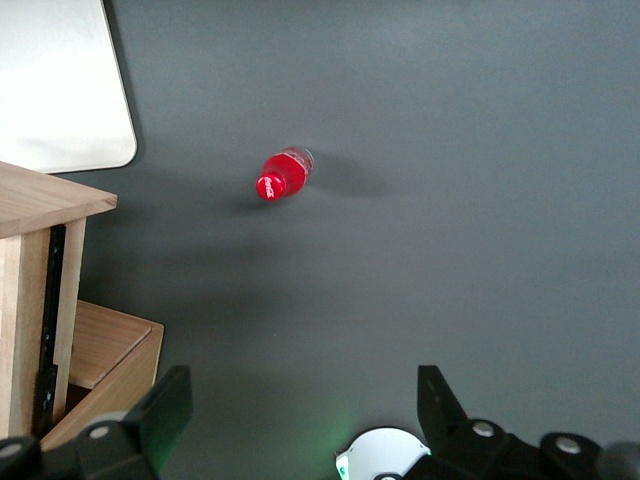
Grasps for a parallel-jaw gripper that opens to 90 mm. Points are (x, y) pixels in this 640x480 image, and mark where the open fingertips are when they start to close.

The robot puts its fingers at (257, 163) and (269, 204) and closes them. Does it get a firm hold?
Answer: Yes

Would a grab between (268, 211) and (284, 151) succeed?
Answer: Yes

